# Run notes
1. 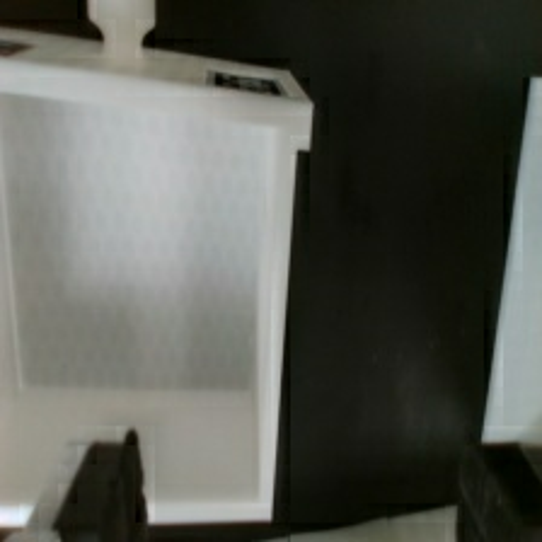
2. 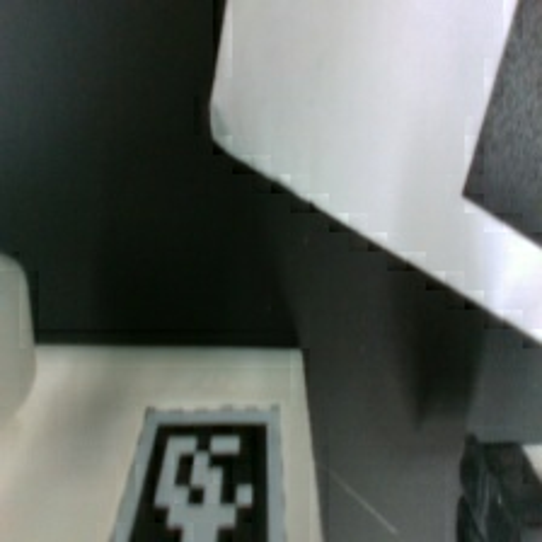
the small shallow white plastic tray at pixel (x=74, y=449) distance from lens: 7 cm
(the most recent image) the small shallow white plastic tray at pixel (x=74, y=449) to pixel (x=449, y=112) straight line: 8 cm
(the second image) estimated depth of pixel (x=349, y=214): 8 cm
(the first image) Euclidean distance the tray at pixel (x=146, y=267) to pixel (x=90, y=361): 3 cm
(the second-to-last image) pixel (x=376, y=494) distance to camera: 20 cm
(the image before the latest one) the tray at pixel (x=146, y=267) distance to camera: 16 cm
